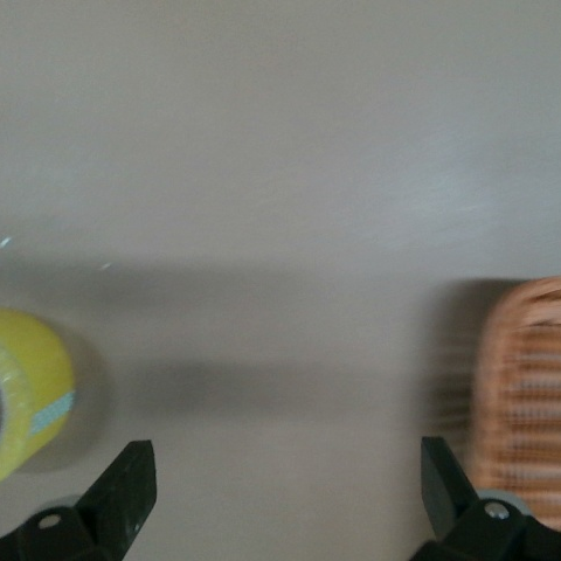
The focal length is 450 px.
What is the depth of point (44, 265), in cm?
29.2
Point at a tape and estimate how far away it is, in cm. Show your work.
Position in the image: (9, 345)
Opposite edges: (7, 310), (7, 475)
Size in pixels = 475 - 310 = 165 px
Physical size ≈ 9.9 cm
Depth = focal length × physical size / size in pixels = 450 × 9.9 / 165 = 27.0 cm
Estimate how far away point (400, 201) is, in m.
0.294
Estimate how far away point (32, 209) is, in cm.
28.8
